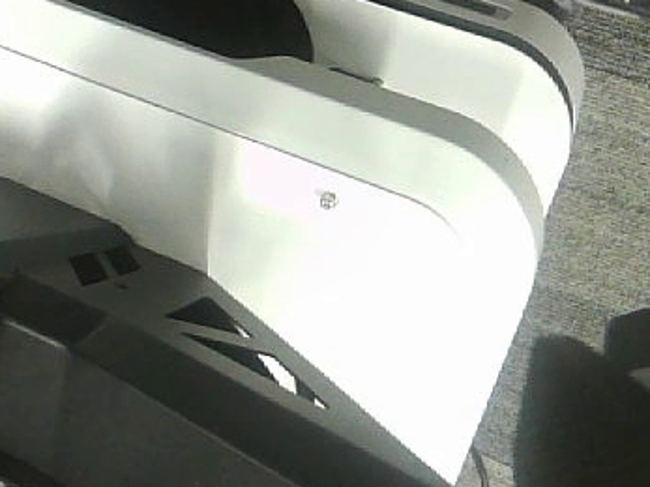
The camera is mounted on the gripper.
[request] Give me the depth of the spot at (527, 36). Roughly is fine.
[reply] roughly 59 cm
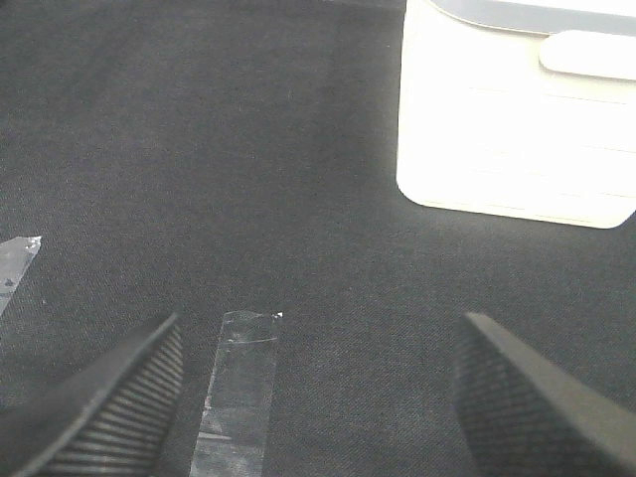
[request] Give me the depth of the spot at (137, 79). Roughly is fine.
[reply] roughly 57 cm
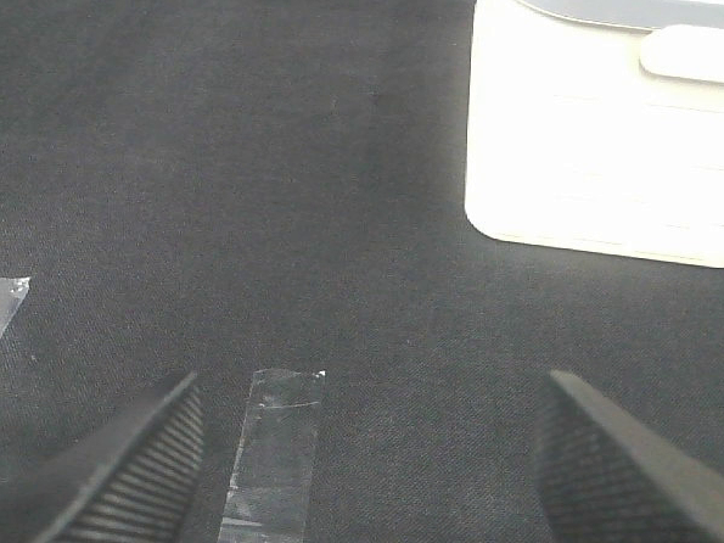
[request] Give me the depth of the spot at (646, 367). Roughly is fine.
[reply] roughly 40 cm
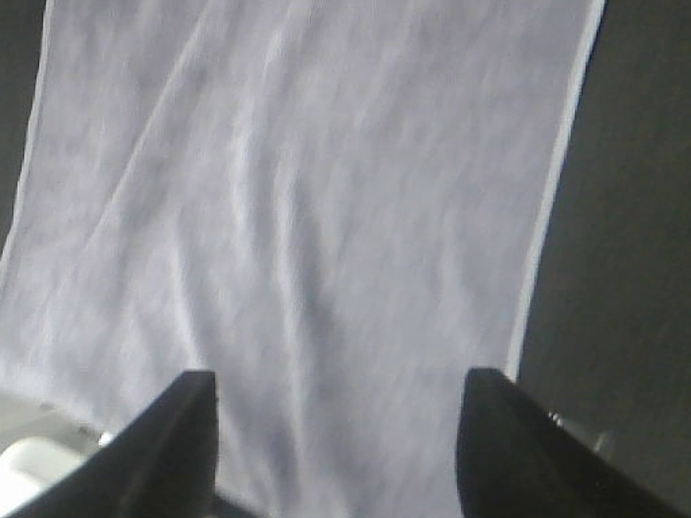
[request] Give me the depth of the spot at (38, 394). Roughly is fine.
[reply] roughly 42 cm
